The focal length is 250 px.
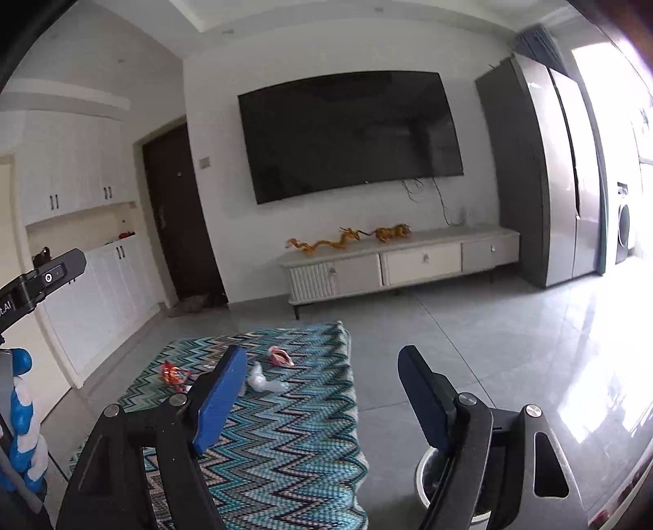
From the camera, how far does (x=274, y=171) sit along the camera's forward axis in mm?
1596

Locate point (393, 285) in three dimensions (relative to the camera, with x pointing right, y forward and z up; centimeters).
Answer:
(47.8, 164.8, -1.3)

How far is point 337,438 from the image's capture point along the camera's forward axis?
0.320 m

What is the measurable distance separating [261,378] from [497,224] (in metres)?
2.149

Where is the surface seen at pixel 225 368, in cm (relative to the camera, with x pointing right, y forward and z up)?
(-4.2, 9.9, -3.6)

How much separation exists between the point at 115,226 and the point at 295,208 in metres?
2.212

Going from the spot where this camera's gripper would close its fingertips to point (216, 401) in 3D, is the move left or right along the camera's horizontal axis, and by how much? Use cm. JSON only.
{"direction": "left", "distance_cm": 4.2}

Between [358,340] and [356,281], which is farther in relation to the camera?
[356,281]

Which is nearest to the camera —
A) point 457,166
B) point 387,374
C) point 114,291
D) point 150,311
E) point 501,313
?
point 387,374

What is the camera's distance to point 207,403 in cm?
7.8

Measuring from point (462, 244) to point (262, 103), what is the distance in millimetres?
1722

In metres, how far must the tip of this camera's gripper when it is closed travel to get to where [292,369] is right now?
0.406

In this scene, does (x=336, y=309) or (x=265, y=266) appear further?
(x=265, y=266)

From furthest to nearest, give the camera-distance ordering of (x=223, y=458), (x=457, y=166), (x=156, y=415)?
(x=457, y=166), (x=223, y=458), (x=156, y=415)

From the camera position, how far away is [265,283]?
6.412 feet

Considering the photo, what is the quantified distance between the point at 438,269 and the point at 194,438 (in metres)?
1.757

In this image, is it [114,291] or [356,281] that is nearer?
[356,281]

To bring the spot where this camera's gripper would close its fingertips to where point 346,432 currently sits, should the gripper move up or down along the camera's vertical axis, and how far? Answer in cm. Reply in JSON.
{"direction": "down", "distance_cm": 18.6}

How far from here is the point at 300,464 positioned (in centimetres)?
28.6

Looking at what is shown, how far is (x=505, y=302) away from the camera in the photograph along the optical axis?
1.338 meters

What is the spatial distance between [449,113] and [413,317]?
1549 millimetres

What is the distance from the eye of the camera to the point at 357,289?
1648mm

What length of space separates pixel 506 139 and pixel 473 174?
1.440 feet

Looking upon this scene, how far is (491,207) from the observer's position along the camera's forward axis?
5.597 ft

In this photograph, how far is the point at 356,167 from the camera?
62.72 inches

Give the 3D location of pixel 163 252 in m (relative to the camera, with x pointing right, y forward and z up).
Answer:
(-1.856, 2.495, 0.363)

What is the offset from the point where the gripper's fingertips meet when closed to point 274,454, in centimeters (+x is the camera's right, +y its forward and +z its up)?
(-7.2, 17.8, -21.8)
